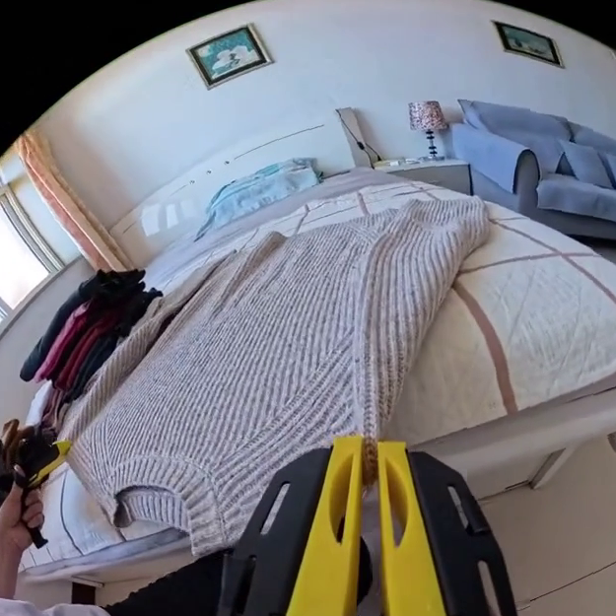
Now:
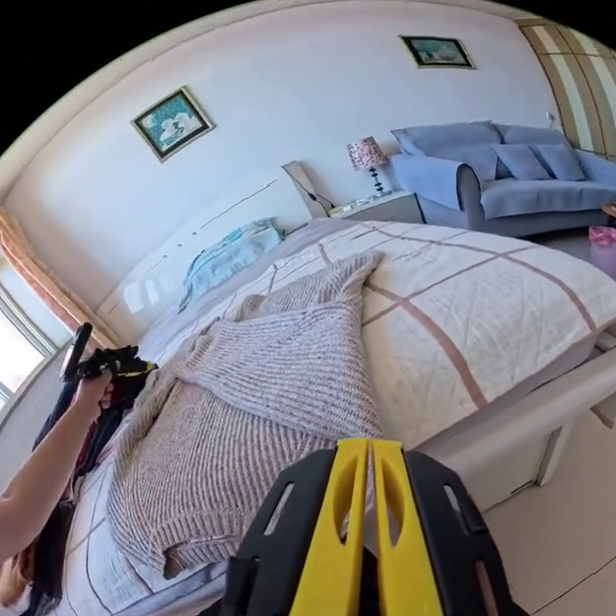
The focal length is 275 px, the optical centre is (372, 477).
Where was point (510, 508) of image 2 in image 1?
[500, 502]
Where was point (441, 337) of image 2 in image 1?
[485, 326]
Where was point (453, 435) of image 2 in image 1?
[472, 434]
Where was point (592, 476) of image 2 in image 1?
[585, 494]
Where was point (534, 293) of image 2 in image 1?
[591, 305]
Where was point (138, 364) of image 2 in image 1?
[141, 290]
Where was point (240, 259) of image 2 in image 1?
[271, 194]
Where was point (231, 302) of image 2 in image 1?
[252, 236]
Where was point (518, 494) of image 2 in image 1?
[510, 491]
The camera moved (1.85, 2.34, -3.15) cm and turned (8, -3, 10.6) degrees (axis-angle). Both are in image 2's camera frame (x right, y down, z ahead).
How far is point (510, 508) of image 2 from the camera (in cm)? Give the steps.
Match in image 1: (500, 502)
Lens distortion: too large to triangulate
Depth ≈ 74.2 cm
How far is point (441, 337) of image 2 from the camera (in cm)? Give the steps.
Match in image 1: (485, 326)
Lens distortion: too large to triangulate
Depth ≈ 27.2 cm
